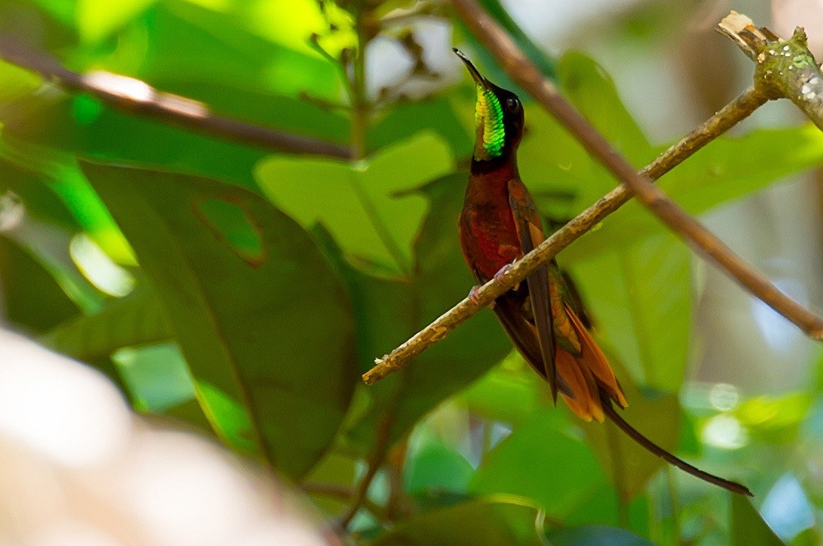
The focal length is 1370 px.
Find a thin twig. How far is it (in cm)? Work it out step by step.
Position in the image: (564, 235)
Edge pixels: (367, 380), (759, 94)
Size in the image = sqrt((759 - 367)^2 + (380 - 94)^2) = 485 px
Physical size: about 13.9 cm
Depth = focal length * physical size / size in the image = 1370 * 13.9 / 485 = 39.3 cm
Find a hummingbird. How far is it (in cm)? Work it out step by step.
Position in the image: (543, 289)
Edge pixels: (457, 52), (721, 487)
Size in the image = sqrt((721 - 457)^2 + (487 - 52)^2) = 509 px
Physical size: about 16.4 cm
Depth = focal length * physical size / size in the image = 1370 * 16.4 / 509 = 44.1 cm
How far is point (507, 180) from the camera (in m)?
0.440
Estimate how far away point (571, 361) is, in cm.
44.4
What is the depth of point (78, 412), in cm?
52.2
